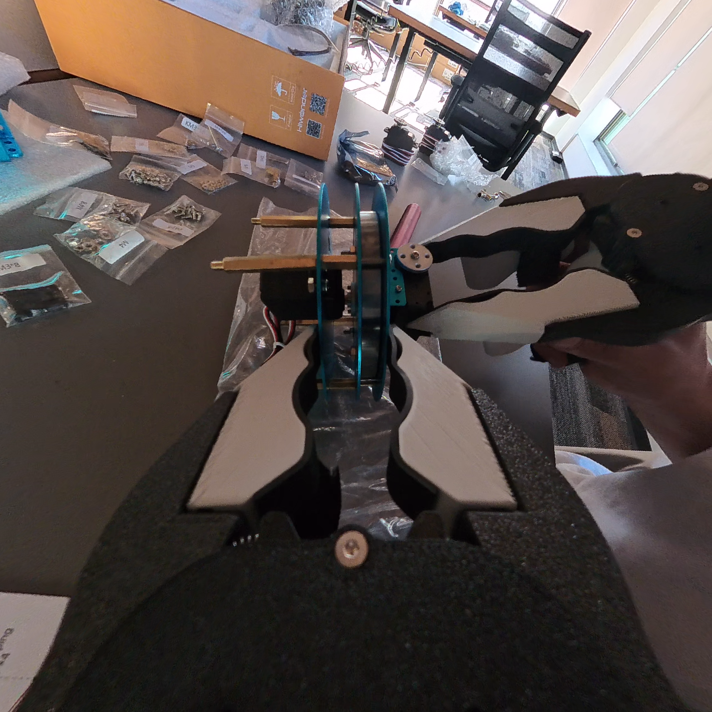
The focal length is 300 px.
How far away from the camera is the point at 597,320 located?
13.2cm

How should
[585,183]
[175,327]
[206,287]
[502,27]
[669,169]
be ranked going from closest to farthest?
[585,183]
[175,327]
[206,287]
[502,27]
[669,169]

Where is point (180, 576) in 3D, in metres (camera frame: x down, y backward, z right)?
(0.035, -0.048, -0.028)

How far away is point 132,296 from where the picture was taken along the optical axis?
20.1 centimetres

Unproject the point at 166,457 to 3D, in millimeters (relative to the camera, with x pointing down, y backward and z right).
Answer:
(24, -72, -46)

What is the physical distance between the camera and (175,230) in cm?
24.3

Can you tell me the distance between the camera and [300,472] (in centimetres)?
6.9

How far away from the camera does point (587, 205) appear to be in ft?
0.52

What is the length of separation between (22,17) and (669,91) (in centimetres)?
452.2

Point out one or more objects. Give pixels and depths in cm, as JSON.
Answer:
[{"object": "orange box", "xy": [193, 69], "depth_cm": 31.0}]

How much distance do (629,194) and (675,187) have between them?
0.065 feet

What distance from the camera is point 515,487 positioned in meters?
0.07

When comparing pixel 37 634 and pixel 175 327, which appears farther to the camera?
pixel 175 327

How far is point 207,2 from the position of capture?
367mm

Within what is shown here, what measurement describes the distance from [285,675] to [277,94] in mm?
444

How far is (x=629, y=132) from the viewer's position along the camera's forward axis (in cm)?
301.9

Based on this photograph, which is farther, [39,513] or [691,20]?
[691,20]

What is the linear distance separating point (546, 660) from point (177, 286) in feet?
0.82
